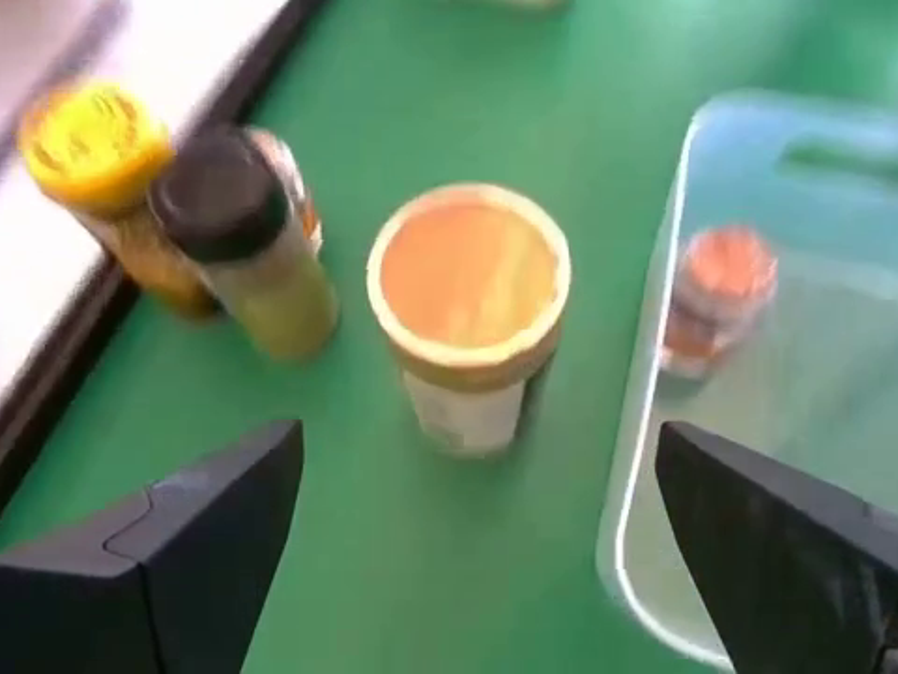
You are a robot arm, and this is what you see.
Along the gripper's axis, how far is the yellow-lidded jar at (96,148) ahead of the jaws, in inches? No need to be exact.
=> 5 in.
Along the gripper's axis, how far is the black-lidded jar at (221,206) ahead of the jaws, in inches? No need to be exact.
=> 4 in.
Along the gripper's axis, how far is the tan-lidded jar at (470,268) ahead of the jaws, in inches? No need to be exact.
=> 3 in.
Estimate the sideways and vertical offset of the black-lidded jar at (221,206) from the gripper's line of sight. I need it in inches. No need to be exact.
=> Left 3 in; up 1 in.
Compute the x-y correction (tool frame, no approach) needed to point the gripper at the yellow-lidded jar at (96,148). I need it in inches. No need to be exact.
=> Left 5 in; up 2 in.
